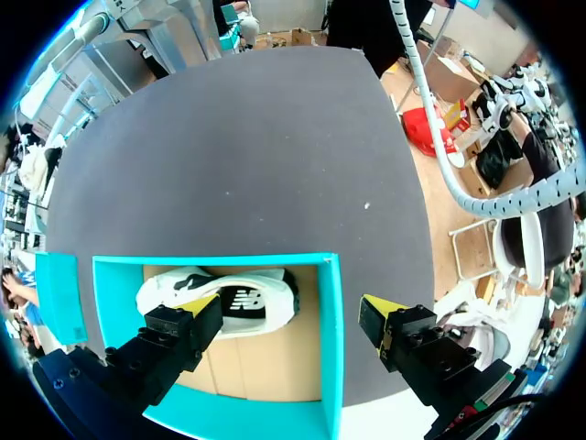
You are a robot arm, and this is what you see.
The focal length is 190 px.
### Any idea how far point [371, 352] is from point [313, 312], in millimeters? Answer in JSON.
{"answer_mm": 146}

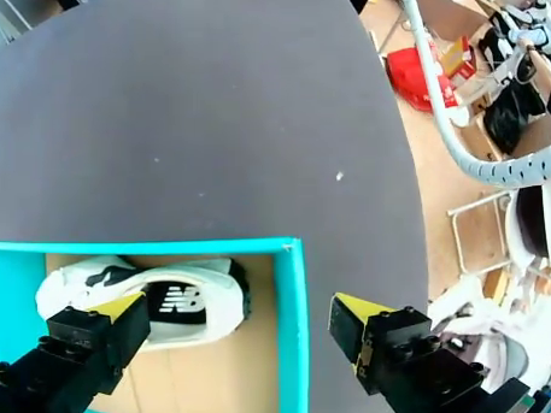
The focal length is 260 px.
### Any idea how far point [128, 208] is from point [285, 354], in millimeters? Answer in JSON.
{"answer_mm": 275}

